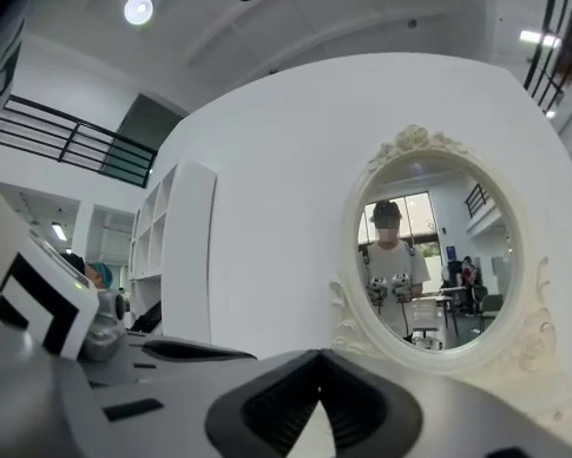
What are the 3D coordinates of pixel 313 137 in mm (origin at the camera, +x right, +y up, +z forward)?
(100, 380, 709)

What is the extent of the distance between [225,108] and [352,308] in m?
1.714

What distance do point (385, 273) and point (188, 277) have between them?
890mm

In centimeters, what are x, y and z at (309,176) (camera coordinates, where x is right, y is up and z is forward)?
(8.4, 19.7, 66.1)

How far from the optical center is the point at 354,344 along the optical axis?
0.403 metres

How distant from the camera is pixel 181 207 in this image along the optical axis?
0.912 metres

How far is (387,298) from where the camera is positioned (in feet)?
1.403

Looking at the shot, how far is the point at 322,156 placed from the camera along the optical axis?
0.652m

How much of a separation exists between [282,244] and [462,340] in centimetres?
66.3

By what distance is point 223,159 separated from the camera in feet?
3.620

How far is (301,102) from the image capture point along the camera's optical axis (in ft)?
2.735

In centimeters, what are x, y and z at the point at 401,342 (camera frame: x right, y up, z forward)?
(29.7, -29.5, 33.9)

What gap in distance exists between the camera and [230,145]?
1103mm

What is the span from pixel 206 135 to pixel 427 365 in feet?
6.244

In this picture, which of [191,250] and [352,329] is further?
[191,250]

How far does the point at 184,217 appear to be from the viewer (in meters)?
0.915

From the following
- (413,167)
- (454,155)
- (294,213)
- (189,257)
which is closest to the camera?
(454,155)

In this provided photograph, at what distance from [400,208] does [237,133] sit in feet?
3.430

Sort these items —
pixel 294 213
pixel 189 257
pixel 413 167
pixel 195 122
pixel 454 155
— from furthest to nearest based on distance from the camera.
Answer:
pixel 195 122 → pixel 189 257 → pixel 294 213 → pixel 413 167 → pixel 454 155

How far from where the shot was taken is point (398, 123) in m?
0.506

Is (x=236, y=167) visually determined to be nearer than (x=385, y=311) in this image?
No

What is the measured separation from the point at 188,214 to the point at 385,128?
3.208 ft

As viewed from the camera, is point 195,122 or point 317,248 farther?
point 195,122
